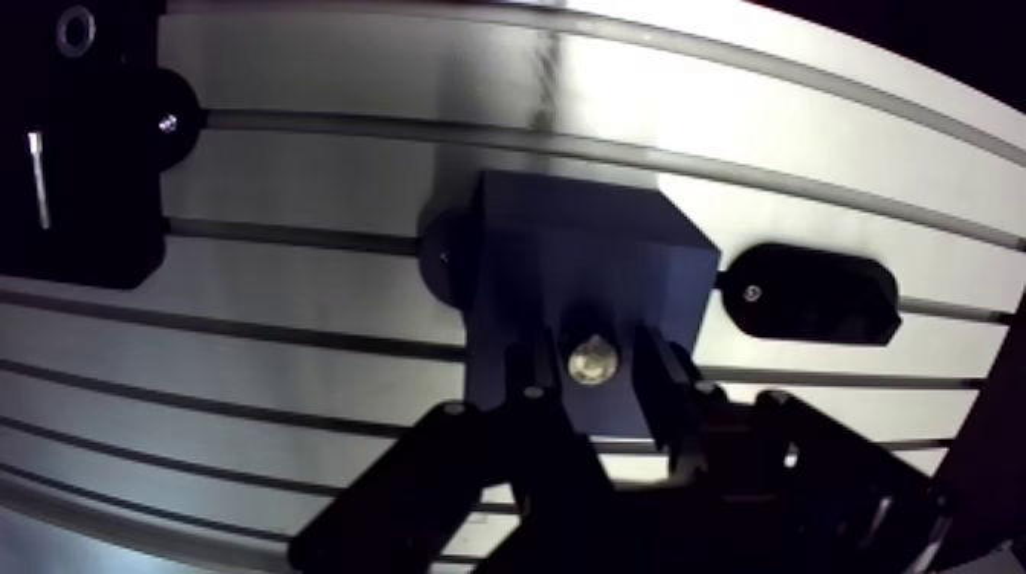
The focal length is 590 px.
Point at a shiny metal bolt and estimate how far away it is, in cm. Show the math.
Location: (593, 364)
Edge pixels: (575, 380), (610, 345)
Size in pixels = √((610 - 575)² + (380 - 345)²) = 49 px
Real size ≈ 1.5 cm
Distance = focal length × real size / size in pixels = 590 × 1.5 / 49 = 18.1 cm
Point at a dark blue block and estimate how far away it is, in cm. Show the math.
Location: (600, 261)
Edge pixels: (471, 292), (700, 322)
Size in pixels = √((700 - 471)² + (322 - 292)²) = 231 px
Real size ≈ 7.4 cm
Distance = focal length × real size / size in pixels = 590 × 7.4 / 231 = 18.9 cm
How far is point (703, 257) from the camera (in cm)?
17.2
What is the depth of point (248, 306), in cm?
25.5
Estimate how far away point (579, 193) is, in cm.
21.0
